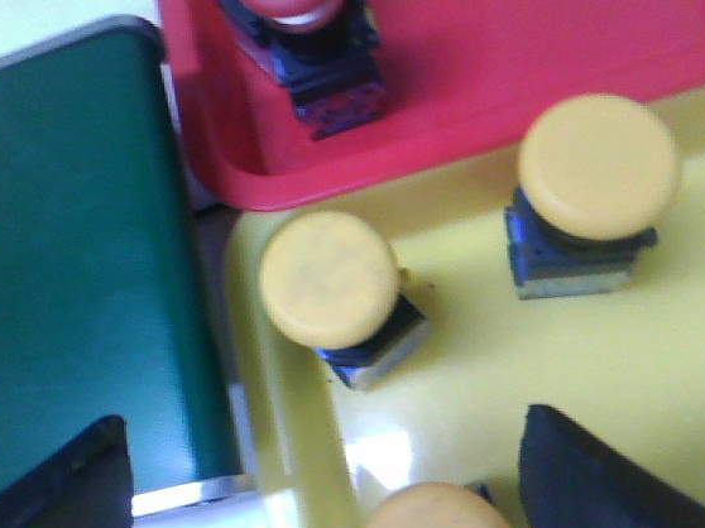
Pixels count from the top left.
Q: If the camera panned right, would the red tray at <473, 68>'s distance from the centre of the view grow?
A: no
Q: Is the yellow button at <599, 158> in the direction the gripper goes when it moves right in the camera image?
A: yes
